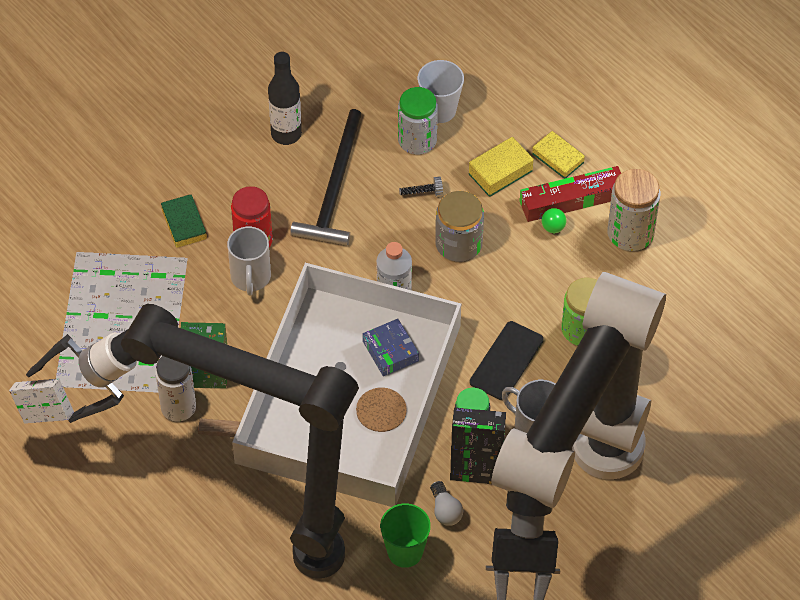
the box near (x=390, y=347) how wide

0.08 meters.

